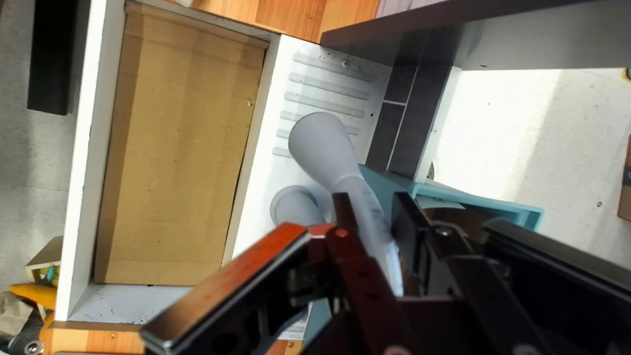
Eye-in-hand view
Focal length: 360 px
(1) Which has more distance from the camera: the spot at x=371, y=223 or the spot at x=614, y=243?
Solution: That would be the spot at x=614, y=243.
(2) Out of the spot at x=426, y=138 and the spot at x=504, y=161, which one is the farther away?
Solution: That's the spot at x=504, y=161.
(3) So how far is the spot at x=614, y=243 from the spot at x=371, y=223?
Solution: Roughly 1467 mm in a straight line.
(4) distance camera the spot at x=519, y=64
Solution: Estimated at 215 mm.
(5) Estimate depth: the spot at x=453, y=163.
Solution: I'd estimate 1000 mm.
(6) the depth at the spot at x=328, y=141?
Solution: Roughly 199 mm.
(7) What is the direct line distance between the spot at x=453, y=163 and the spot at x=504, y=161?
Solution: I get 161 mm.
